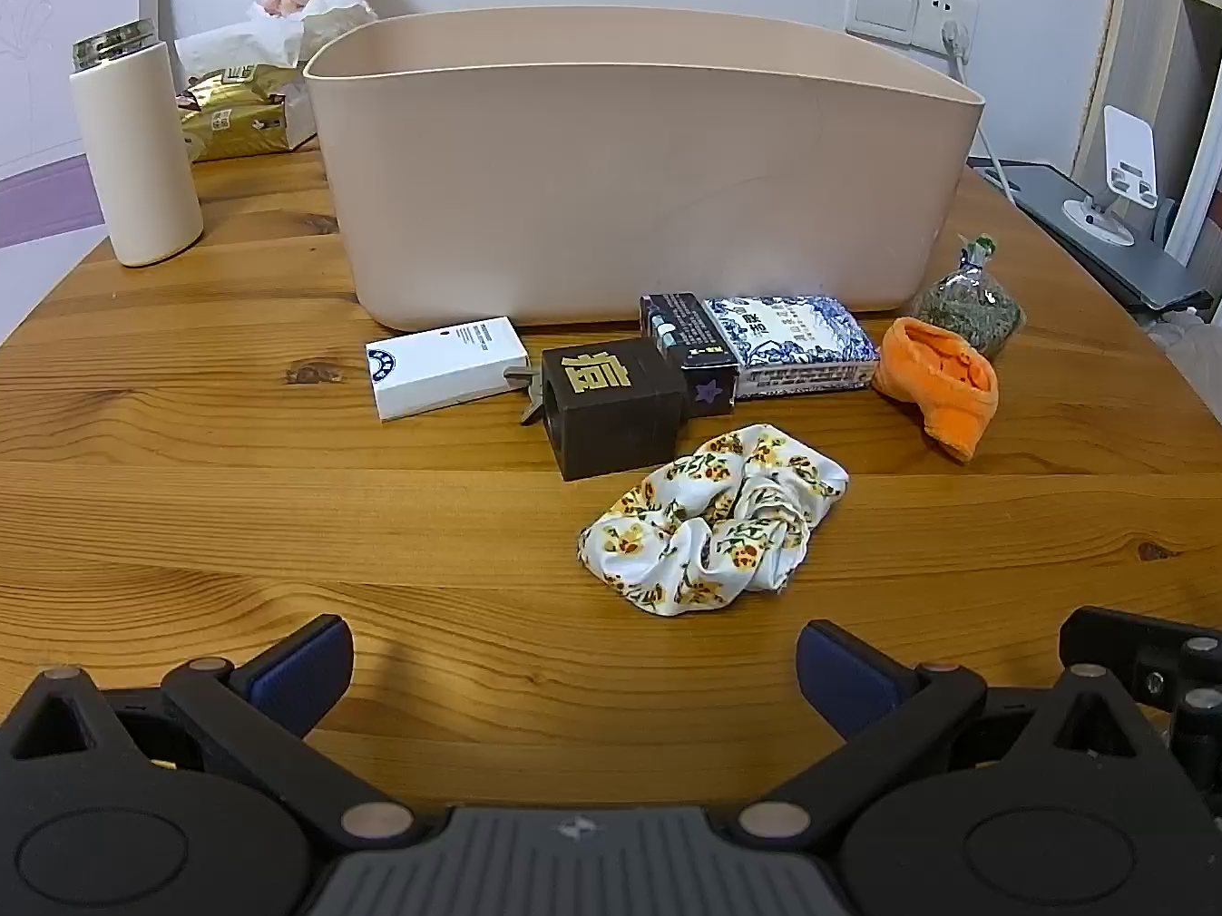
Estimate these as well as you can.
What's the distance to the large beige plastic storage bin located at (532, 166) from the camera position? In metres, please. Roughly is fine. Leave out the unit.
0.22
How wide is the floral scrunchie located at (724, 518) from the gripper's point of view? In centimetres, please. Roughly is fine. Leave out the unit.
5
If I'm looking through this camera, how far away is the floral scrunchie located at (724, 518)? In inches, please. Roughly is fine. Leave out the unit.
8
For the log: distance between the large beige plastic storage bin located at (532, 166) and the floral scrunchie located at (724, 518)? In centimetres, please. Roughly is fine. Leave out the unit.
14
